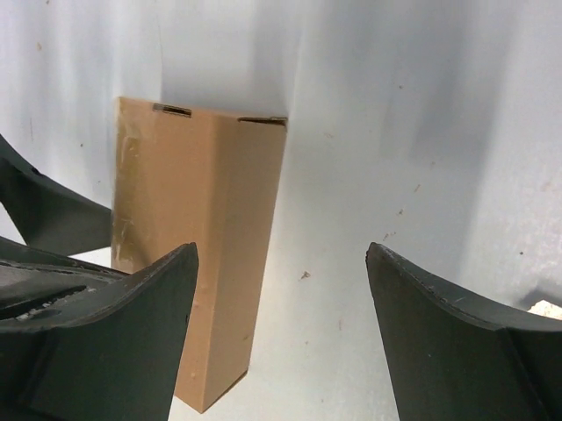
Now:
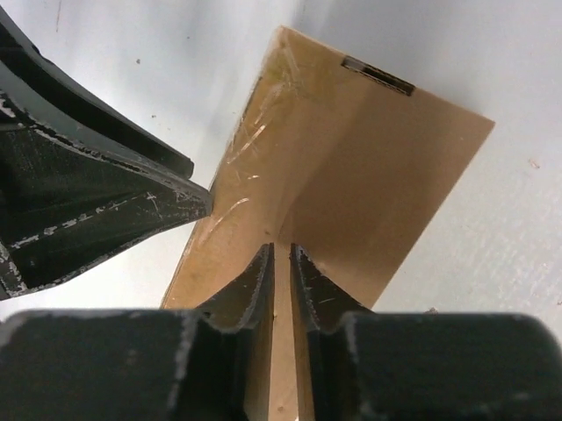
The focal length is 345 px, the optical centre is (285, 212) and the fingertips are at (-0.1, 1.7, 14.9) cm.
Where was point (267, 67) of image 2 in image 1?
[117, 128]
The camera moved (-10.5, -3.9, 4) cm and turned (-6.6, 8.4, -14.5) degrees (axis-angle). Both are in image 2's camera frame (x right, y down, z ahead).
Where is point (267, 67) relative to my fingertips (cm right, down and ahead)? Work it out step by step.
Same point in image 1: (117, 128)
Lens distortion: small
With the camera's turn undone = (117, 128) rotated by (6.6, -8.4, 14.5) degrees = (76, 23)
Disparity in x = 76 - 267 = -191 px
Pixels from centre = 76 - 285 = -209 px
Depth = (focal length × move right - pixels from centre × move ahead) / disparity = (345 × (-10.5) - (-209) × 4) / (-191) = (-3622.5 - (-836)) / (-191) = -2786.5 / (-191) = 14.6 cm
Right of the camera = (x - centre x) × depth / focal length = (267 - 285) × 14.6 / 345 = -0.8 cm
Down from the camera = (y - centre y) × depth / focal length = (67 - 212) × 14.6 / 345 = -6.1 cm
Offset = (right, down, depth) - fingertips = (-0.8, -6.1, 14.6) - (-0.1, 1.7, 14.9) = (-0.7, -7.8, -0.3) cm
Between the fingers? no
